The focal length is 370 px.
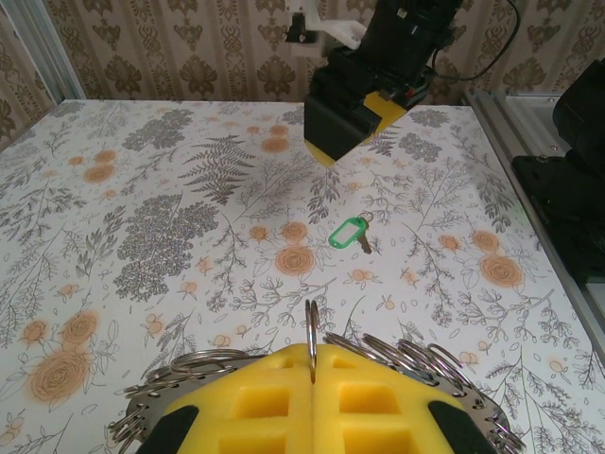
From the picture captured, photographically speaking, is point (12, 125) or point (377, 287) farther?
point (12, 125)

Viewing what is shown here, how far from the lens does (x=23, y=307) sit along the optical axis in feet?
1.110

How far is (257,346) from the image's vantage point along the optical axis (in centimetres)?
30.6

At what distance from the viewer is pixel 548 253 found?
1.220 ft

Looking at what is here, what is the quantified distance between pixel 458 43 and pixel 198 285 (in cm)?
54.8

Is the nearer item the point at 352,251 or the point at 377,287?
the point at 377,287

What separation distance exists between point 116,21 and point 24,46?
16.1cm

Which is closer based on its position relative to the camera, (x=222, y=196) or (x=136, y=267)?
(x=136, y=267)

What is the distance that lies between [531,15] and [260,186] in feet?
1.612

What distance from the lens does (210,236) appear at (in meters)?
0.399

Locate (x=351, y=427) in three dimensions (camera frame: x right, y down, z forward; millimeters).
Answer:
(7, 32, 58)

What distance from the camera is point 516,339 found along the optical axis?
0.306 metres

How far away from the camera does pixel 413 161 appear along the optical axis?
0.492m

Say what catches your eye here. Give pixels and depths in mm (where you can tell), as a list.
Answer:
- keyring [312,326]
- green tag [349,232]: 399 mm

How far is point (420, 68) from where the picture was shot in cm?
27.7

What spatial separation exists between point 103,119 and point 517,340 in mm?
642

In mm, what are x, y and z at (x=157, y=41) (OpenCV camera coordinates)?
(-253, -318, 623)

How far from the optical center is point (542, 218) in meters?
0.406
